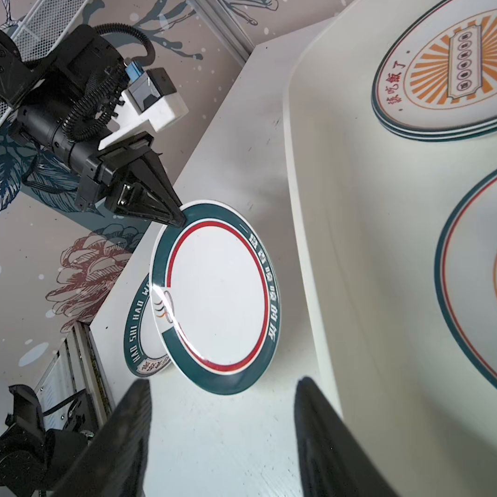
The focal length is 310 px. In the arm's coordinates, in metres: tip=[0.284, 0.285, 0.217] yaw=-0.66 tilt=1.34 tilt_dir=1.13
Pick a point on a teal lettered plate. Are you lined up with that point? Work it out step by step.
Teal lettered plate: at (139, 330)
Where the gripper would land if lowered straight down: (405, 462)
Gap right in the picture ≈ -0.351 m
Gap up in the picture ≈ 0.202 m
Picture right, in the arm's axes = (cos(yaw), sin(yaw)) = (cos(-0.66), sin(-0.66)) = (0.790, -0.613)
Picture up, in the arm's axes = (-sin(yaw), cos(yaw)) = (0.613, 0.790)
Move = gap right × picture right + gap up × picture up = -0.351 × (0.790, -0.613) + 0.202 × (0.613, 0.790) = (-0.153, 0.375) m
Target = tip + move = (0.284, 0.285) + (-0.153, 0.375) = (0.131, 0.660) m
Distance to move = √((-0.153)² + 0.375²) = 0.405 m
Lined up (within 0.02 m)? 0.405 ≥ 0.02, so no
